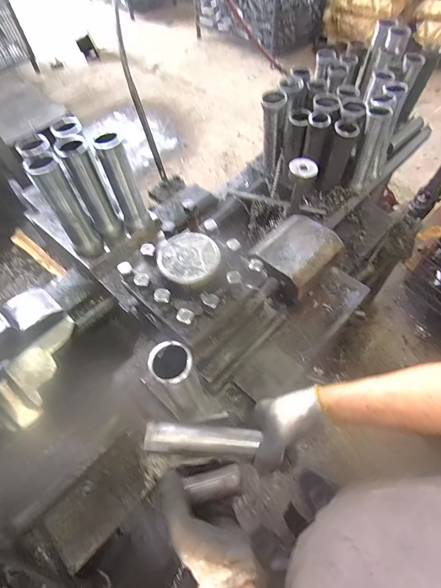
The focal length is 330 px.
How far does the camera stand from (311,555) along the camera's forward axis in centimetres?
33.1

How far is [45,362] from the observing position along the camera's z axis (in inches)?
17.93

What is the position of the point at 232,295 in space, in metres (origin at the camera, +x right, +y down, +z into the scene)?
(0.016, 0.003, 0.447)

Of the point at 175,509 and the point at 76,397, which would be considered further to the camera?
the point at 76,397

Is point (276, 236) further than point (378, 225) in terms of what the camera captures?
No

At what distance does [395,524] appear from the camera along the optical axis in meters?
0.292

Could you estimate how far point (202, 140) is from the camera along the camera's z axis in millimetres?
2347

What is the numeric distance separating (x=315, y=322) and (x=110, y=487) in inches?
18.42

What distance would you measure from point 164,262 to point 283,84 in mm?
598

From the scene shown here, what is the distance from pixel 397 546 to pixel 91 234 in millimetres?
630

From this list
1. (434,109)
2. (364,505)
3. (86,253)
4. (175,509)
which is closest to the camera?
(364,505)

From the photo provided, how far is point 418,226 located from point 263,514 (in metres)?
1.173

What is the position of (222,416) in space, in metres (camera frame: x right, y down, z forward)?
(0.004, 0.186, 0.495)

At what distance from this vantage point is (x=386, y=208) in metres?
1.180

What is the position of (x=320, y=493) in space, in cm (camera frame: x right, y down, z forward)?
(35.4, 70.7, 115.8)

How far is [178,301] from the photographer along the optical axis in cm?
43.4

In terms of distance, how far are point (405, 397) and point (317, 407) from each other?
0.104m

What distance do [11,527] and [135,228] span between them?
20.73 inches

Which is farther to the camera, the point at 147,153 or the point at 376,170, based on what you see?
the point at 147,153

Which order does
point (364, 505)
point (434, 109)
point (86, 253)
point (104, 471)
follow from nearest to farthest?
point (364, 505) < point (104, 471) < point (86, 253) < point (434, 109)

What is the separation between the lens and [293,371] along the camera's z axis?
1.793ft

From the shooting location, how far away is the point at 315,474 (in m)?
1.259

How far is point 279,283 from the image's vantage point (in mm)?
577
